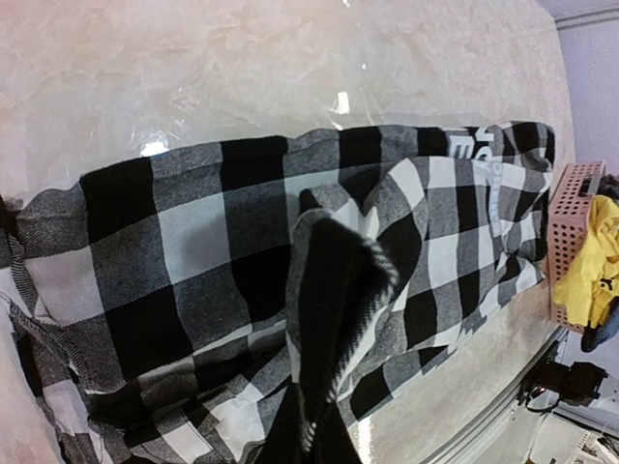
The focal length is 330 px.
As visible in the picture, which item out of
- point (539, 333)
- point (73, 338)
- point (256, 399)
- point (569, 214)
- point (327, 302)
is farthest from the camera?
point (539, 333)

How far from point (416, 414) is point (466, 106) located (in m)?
0.345

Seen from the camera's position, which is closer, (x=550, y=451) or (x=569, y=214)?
(x=569, y=214)

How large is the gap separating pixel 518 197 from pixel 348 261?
33.5 cm

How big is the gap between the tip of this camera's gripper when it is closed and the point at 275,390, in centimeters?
12.6

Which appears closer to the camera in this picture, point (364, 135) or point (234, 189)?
point (234, 189)

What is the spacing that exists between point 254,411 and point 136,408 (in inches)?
3.14

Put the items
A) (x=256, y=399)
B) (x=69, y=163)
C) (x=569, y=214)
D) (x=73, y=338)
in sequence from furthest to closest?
(x=569, y=214)
(x=256, y=399)
(x=69, y=163)
(x=73, y=338)

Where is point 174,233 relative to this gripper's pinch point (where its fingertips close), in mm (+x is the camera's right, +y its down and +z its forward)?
(-69, -49, 70)

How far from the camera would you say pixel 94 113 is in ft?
0.491

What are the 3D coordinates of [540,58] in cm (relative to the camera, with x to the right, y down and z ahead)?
(40.8, -29.5, 42.5)

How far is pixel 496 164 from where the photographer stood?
0.304m

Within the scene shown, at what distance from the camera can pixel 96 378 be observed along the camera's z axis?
123 millimetres

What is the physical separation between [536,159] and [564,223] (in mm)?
159

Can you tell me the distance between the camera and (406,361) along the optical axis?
0.887ft

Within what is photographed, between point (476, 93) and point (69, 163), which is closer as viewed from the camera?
point (69, 163)

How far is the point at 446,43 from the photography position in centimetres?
28.6

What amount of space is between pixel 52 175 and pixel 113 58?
0.075 meters

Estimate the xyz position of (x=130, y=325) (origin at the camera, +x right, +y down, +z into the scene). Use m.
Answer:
(-0.090, 0.050, 0.145)

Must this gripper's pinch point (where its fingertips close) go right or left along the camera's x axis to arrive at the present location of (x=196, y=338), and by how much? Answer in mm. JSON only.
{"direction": "left", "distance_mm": 57}

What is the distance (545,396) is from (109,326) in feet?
3.201

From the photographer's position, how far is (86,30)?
13.8cm

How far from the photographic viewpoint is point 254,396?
0.196 m

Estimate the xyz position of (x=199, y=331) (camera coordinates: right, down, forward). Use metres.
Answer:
(-0.056, 0.054, 0.159)

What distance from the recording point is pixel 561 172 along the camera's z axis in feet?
1.599

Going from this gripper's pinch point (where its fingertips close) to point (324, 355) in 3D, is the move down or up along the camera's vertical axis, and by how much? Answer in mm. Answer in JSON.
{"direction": "up", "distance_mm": 24}

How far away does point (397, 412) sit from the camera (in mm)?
301
